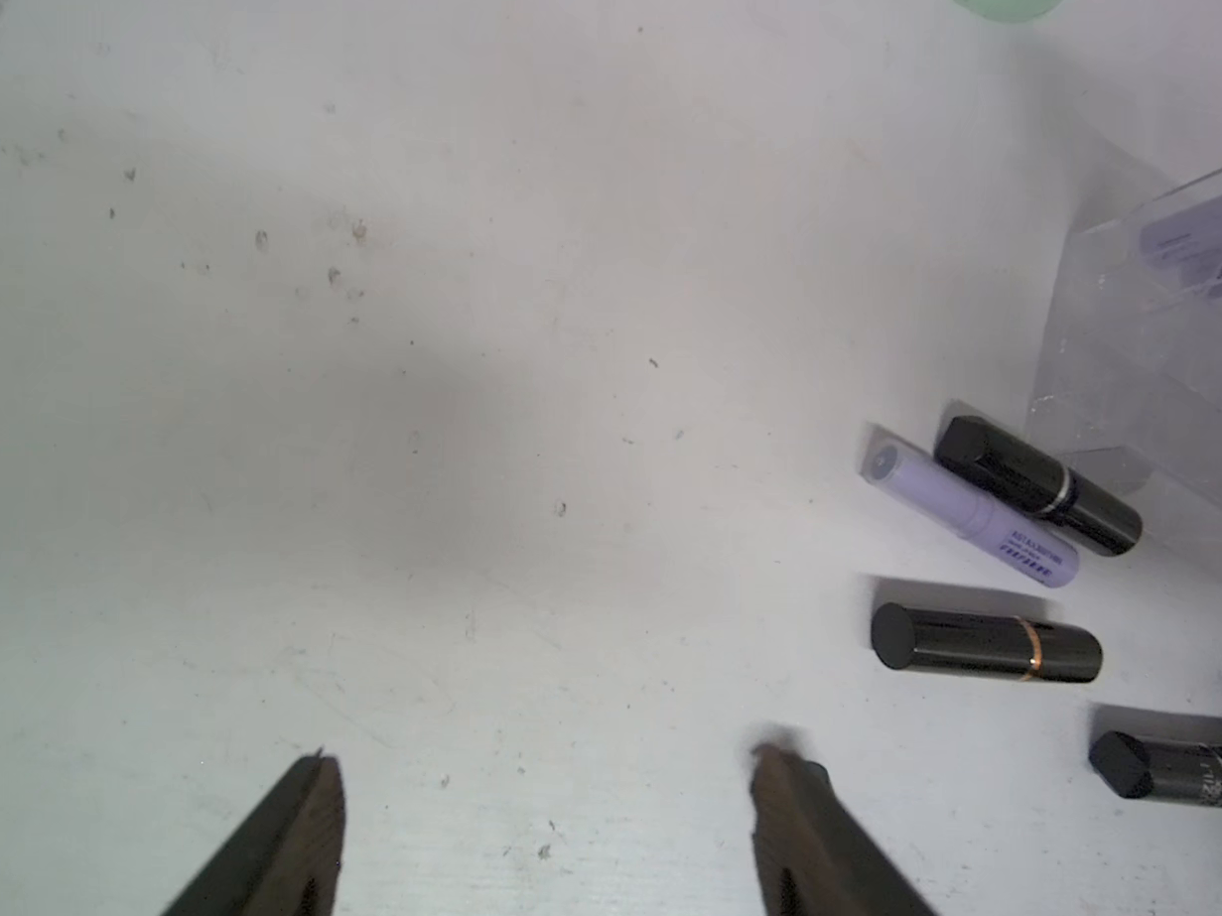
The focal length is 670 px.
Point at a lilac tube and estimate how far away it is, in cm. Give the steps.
Pixel: (972, 512)
Opposite edges: (870, 452), (1073, 576)
Size in pixels = √((1073 − 870)² + (576 − 452)²) = 238 px
Real size ≈ 8.3 cm
Distance = focal length × real size / size in pixels = 670 × 8.3 / 238 = 23.4 cm
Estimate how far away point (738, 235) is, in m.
0.236
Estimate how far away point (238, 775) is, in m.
0.171
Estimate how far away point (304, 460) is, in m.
0.186
